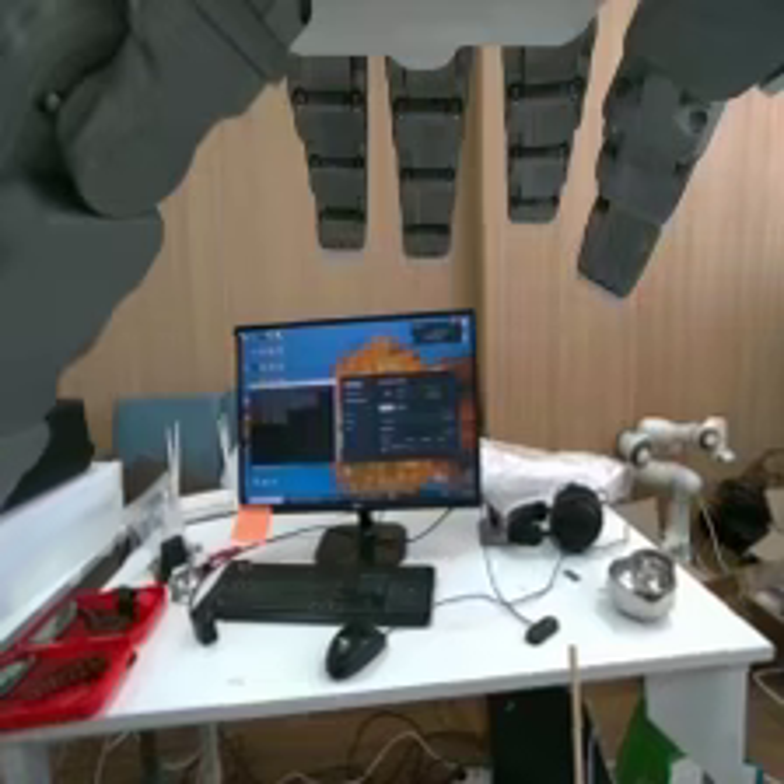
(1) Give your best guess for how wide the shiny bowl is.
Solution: 0.106 m.
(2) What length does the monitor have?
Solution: 0.532 m.
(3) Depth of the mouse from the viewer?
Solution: 0.740 m.
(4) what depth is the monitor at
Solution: 1.059 m.
